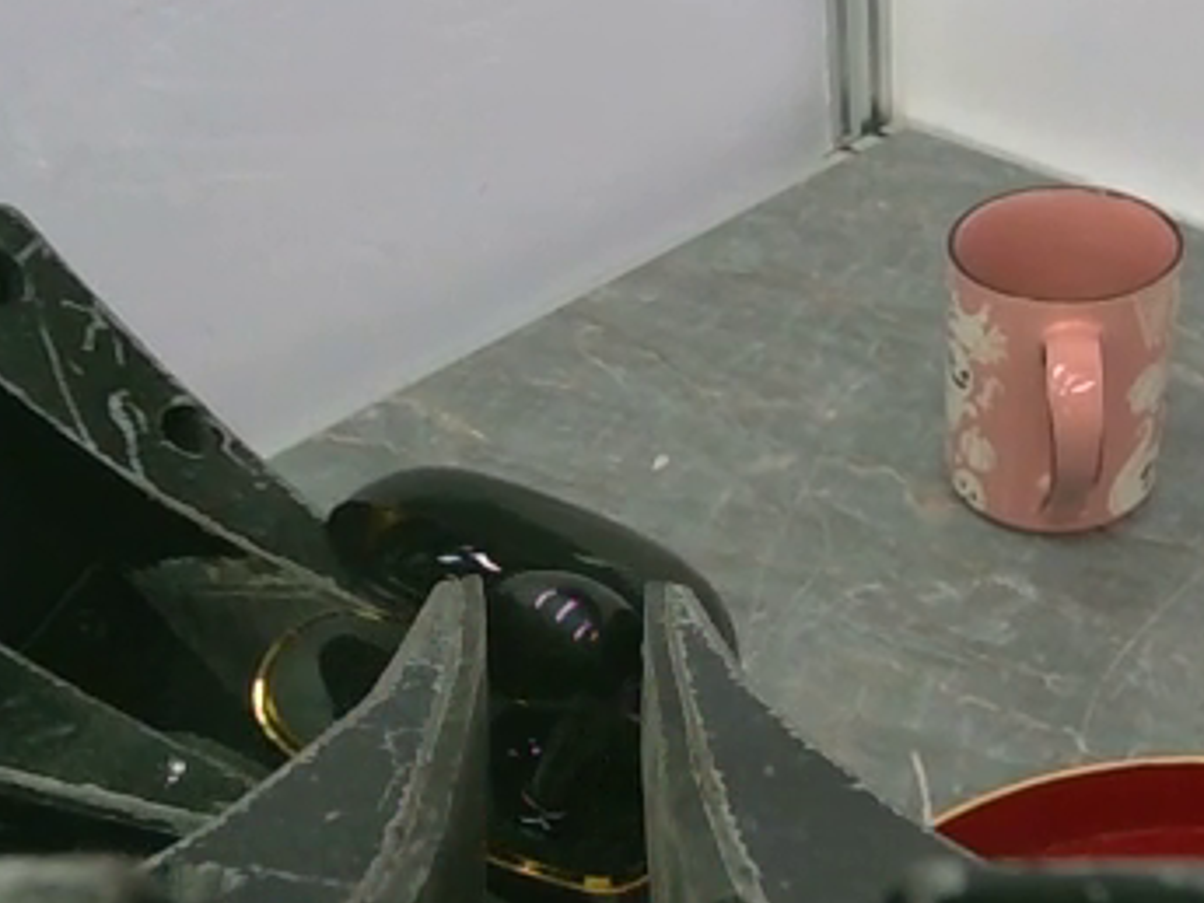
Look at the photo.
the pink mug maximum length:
137 mm
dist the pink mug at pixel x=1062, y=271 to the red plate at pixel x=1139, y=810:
211 mm
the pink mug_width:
80 mm
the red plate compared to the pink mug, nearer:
the red plate
